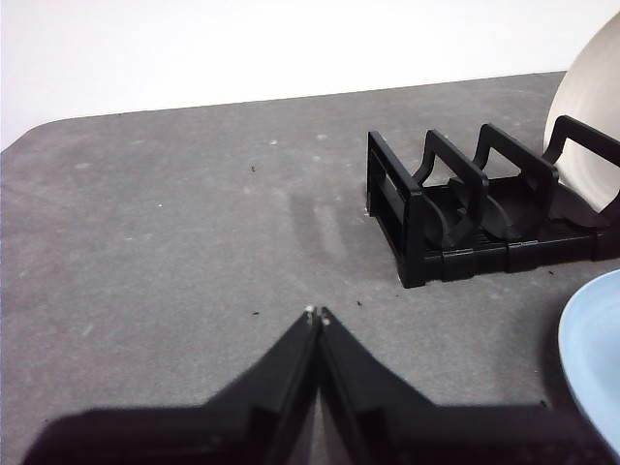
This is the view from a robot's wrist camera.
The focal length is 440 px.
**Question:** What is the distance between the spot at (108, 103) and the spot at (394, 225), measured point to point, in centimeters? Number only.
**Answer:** 59.2

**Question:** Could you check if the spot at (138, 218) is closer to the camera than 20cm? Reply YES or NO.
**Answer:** NO

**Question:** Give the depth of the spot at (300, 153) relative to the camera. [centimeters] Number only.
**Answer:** 54.0

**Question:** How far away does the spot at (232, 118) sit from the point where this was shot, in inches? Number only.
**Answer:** 26.4

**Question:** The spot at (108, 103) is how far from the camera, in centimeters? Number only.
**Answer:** 72.6

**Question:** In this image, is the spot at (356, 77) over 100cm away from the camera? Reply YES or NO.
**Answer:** NO

